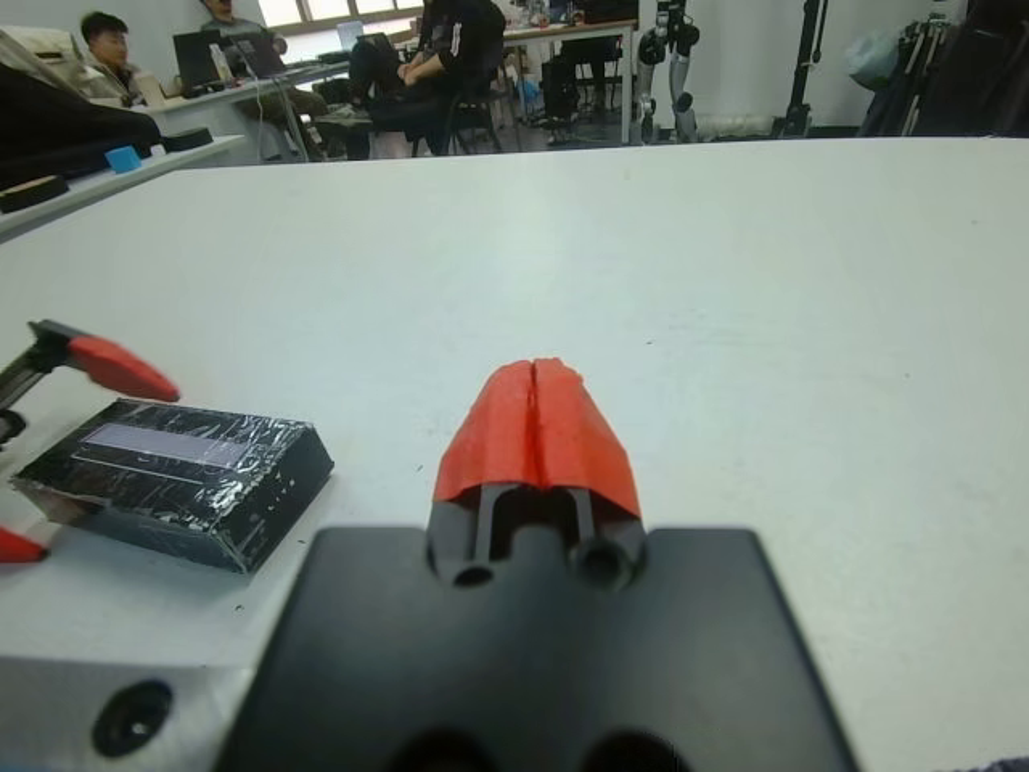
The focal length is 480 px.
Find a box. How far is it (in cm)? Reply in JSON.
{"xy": [204, 486], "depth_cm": 16.8}
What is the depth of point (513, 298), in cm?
31.0
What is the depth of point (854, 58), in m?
2.511
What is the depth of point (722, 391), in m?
0.215
